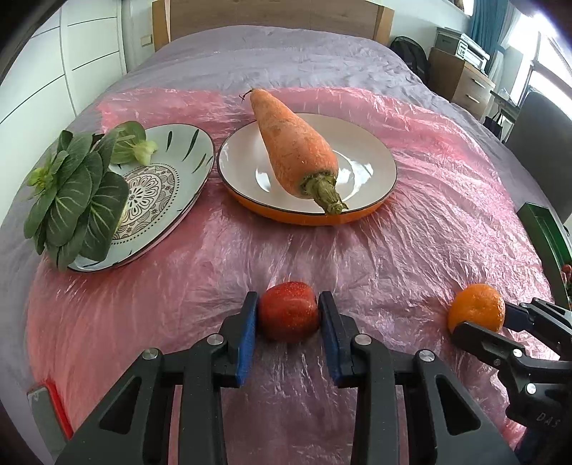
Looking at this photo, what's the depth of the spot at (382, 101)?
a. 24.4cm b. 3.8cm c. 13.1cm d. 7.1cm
a.

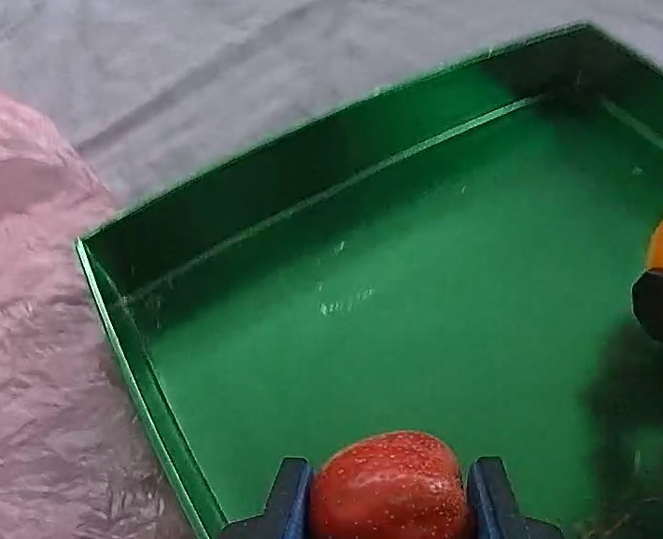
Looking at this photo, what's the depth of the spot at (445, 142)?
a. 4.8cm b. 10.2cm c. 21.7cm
c.

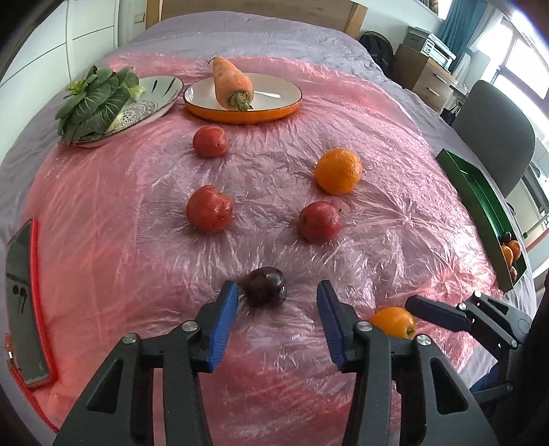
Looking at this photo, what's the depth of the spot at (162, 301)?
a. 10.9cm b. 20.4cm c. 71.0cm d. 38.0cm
a.

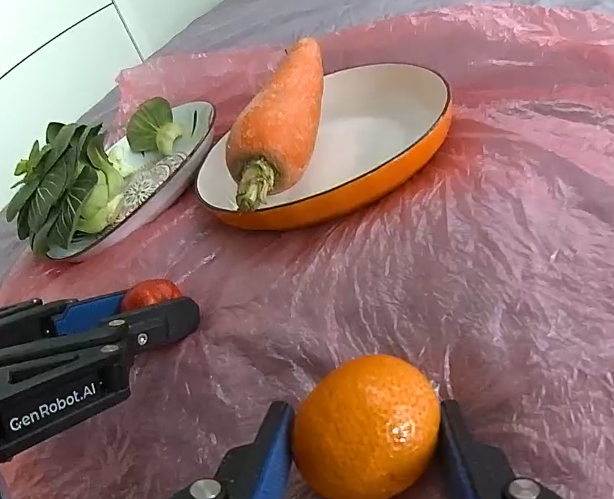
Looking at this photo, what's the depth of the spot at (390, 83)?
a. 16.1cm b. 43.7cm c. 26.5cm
c.

